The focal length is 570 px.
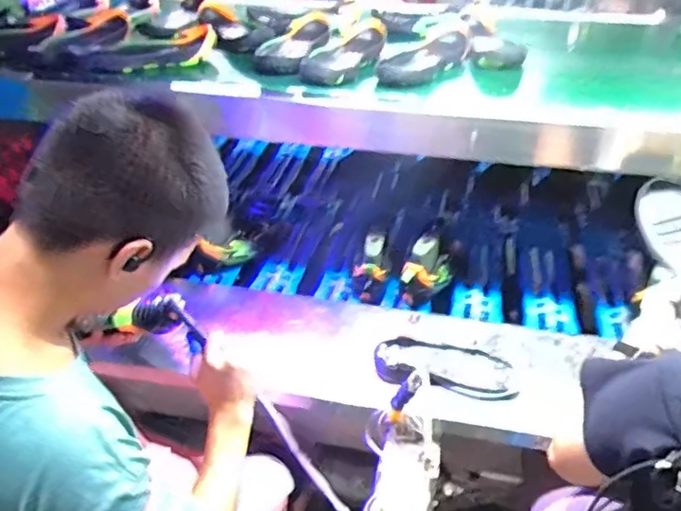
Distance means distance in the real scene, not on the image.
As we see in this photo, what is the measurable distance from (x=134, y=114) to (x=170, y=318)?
360 millimetres

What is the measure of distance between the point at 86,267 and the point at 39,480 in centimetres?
19.8

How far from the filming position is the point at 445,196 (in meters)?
1.542

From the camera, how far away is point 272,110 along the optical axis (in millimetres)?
1312

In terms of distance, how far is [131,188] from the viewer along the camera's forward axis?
1.853 ft

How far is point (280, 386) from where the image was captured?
884 mm

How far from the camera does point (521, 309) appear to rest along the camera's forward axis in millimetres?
1170

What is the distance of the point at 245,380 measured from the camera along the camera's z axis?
76.5 centimetres

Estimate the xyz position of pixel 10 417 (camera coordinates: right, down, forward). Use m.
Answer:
(-0.292, 0.144, 0.505)

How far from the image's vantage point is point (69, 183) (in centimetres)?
54.9

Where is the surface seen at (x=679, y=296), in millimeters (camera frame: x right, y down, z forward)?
(464, 56, 780)

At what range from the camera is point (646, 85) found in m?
1.388

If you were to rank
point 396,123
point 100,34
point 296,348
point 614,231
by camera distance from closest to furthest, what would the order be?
point 296,348
point 100,34
point 614,231
point 396,123

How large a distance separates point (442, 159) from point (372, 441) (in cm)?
97.1

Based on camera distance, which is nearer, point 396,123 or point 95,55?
point 95,55

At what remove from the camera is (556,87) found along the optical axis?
4.652ft

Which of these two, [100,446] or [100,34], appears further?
[100,34]

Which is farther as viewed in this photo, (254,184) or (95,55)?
(254,184)

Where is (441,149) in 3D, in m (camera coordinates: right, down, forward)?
(0.300, -0.314, 1.695)

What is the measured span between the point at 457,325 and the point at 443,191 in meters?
0.587

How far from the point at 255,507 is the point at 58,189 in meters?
0.651

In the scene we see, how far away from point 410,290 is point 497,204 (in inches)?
20.13

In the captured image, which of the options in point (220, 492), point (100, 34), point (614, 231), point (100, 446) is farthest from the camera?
point (614, 231)
